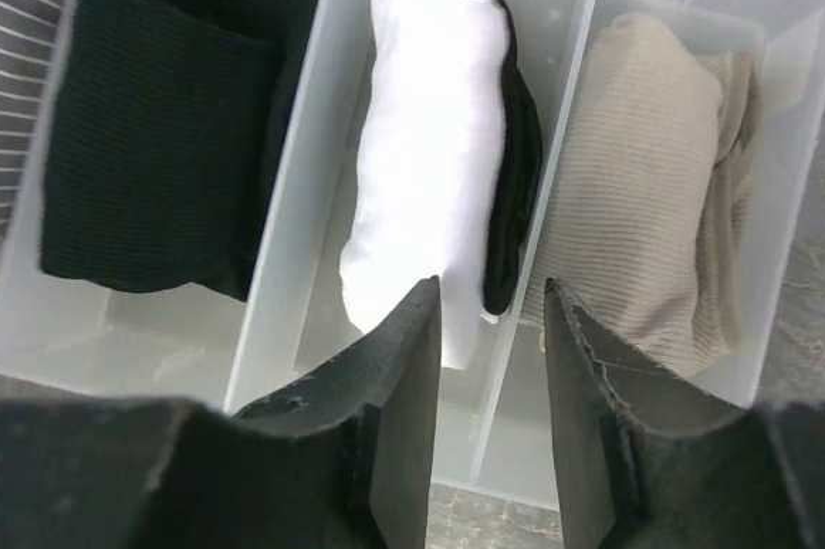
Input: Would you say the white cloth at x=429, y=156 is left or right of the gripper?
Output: left
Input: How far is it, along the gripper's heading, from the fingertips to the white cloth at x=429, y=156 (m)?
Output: 0.043
